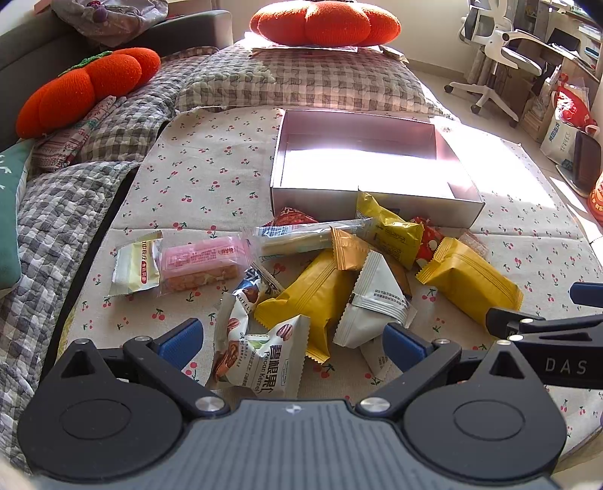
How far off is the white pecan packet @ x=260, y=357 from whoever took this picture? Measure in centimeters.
17.3
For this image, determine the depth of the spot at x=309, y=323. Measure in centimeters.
20.1
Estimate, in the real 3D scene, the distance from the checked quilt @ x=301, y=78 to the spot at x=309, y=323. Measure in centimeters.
47.3
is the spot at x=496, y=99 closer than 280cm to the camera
yes
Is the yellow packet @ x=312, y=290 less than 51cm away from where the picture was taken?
yes
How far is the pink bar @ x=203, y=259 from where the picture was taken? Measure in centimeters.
25.6
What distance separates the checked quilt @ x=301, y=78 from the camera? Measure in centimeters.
46.4
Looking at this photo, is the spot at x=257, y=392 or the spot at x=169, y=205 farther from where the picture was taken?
spot at x=169, y=205
